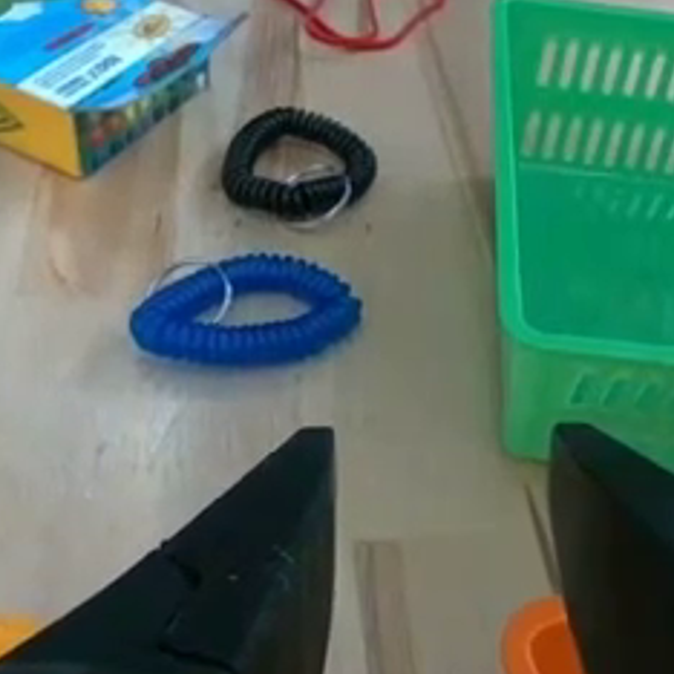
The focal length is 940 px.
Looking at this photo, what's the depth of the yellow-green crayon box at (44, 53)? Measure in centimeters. 29.8 cm.
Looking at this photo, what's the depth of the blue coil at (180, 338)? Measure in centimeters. 24.2 cm.
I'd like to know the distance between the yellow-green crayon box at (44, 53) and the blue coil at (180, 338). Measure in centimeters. 11.9 cm.
